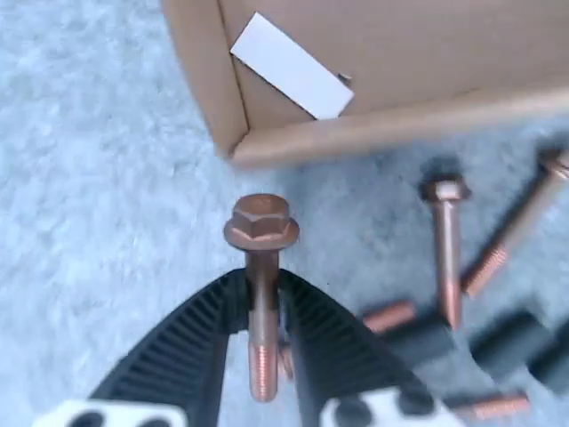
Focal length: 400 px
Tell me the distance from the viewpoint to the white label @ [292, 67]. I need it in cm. It's roughly 16.2 cm from the lens.
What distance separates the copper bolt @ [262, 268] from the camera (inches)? Approximately 4.8 in.
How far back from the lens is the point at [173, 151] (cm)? Approximately 17.6 cm.
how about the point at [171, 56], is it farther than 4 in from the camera Yes.
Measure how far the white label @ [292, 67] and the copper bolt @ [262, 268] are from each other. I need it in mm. The distance is about 86 mm.
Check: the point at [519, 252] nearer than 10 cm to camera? No.
